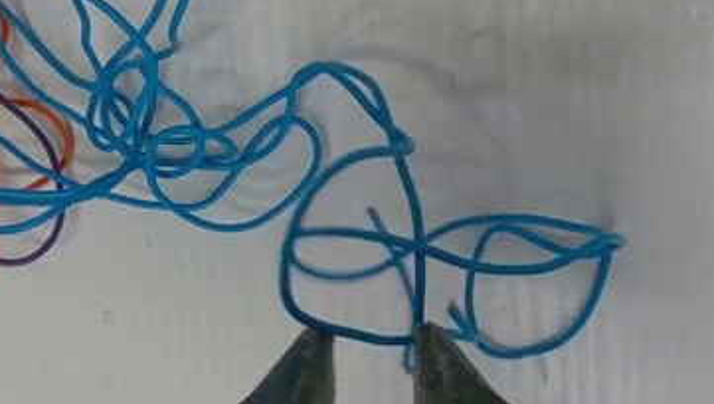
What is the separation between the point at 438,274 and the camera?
0.651 feet

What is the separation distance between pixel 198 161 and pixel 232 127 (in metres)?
0.013

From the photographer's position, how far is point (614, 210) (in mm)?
182

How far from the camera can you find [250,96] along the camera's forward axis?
203 millimetres

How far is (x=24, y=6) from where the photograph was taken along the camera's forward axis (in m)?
0.217

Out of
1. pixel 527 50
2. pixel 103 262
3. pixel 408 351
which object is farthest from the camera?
pixel 103 262

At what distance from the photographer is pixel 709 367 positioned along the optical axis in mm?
183

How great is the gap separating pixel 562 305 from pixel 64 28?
138mm

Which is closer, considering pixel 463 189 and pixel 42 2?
pixel 463 189

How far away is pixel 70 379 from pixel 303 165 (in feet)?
0.322

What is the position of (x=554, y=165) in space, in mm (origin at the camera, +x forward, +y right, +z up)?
(184, 43, 8)

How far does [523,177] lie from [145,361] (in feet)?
0.376

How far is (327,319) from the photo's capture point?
0.210 meters

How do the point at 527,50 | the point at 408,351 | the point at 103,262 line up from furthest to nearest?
the point at 103,262 > the point at 408,351 > the point at 527,50

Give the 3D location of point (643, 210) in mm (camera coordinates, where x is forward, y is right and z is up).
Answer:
(180, 61, -2)

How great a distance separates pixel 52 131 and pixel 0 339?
0.218 ft

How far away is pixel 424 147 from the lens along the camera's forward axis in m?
0.192

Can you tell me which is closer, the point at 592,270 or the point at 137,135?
the point at 592,270

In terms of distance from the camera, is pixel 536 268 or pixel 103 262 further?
pixel 103 262

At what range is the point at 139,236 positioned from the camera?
8.77 inches

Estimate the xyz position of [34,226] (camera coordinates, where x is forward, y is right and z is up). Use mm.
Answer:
(227, -85, -7)

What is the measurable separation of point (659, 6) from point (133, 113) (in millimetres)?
125

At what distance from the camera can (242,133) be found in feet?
0.676
